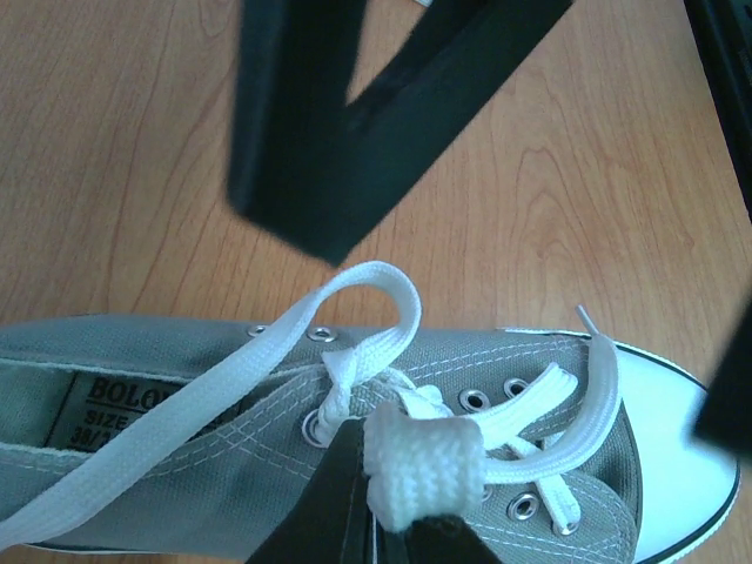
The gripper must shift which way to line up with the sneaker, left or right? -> Left
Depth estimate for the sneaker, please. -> About 0.098 metres
